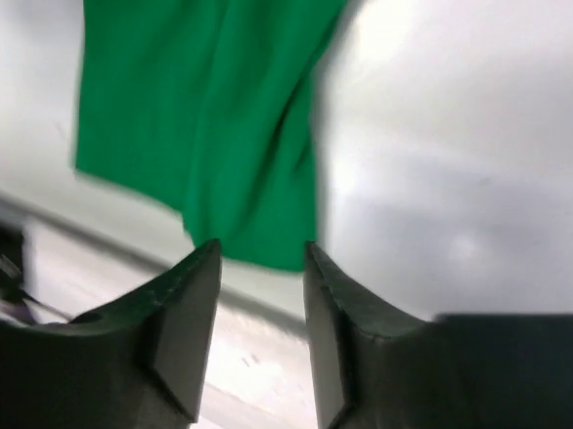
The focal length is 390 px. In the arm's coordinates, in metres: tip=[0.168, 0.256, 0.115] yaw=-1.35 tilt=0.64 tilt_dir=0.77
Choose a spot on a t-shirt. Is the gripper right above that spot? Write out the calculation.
T-shirt: at (198, 97)
Spot straight below the gripper: (328, 179)
Error right in the picture: about -0.088 m
Error up in the picture: about 0.048 m
Picture right, in the arm's axes = (cos(yaw), sin(yaw)) = (cos(-1.35), sin(-1.35)) = (0.219, -0.976)
Picture up, in the arm's axes = (-sin(yaw), cos(yaw)) = (0.976, 0.219)
Move = error right * picture right + error up * picture up = -0.088 * (0.219, -0.976) + 0.048 * (0.976, 0.219) = (0.028, 0.096) m
Target = tip + move = (0.168, 0.256) + (0.028, 0.096) = (0.196, 0.352) m
Distance to move = sqrt(0.028^2 + 0.096^2) = 0.100 m
Lined up (within 0.02 m)? 0.100 >= 0.02, so no
